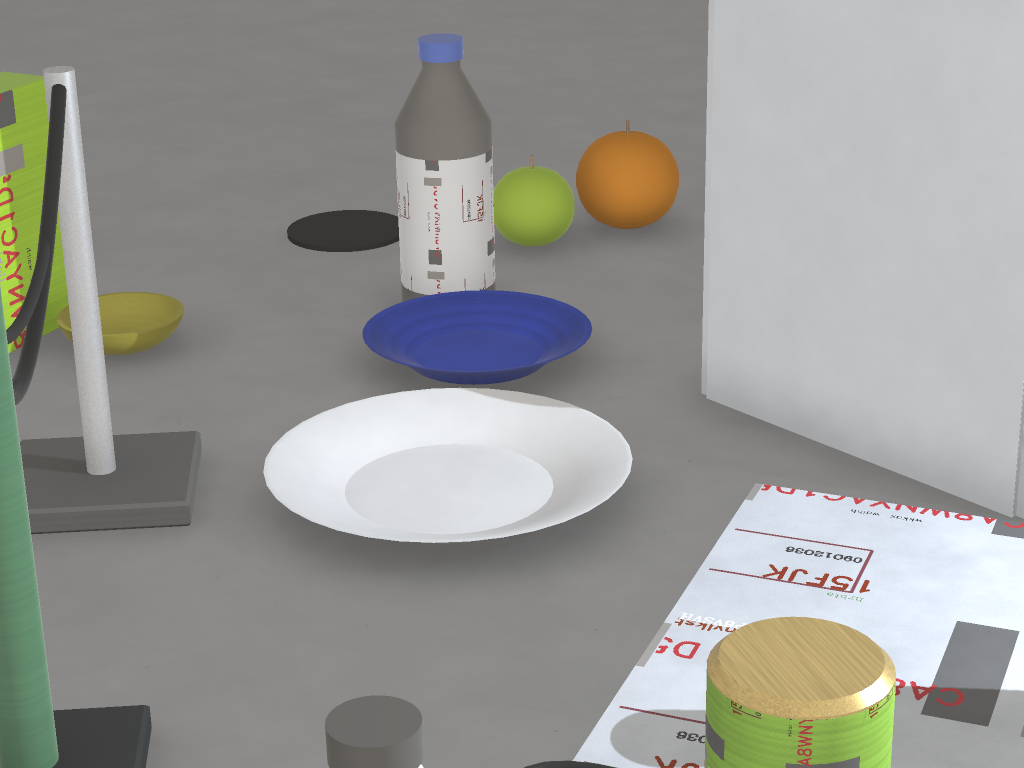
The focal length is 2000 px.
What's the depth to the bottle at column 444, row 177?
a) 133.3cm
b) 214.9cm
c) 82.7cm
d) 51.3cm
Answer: a
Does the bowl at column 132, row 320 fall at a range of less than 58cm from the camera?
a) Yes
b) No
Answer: b
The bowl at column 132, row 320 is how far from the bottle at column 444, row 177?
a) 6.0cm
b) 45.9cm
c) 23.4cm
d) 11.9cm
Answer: c
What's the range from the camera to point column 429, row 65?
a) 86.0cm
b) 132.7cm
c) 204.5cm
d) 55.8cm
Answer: b
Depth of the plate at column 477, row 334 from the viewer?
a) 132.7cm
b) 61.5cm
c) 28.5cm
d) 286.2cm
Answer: a
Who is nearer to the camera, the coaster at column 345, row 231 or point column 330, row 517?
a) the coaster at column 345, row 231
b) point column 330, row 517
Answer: b
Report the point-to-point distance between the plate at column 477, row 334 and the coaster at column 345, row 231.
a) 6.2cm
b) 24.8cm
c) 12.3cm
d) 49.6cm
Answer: b
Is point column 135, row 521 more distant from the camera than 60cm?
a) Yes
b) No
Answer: a
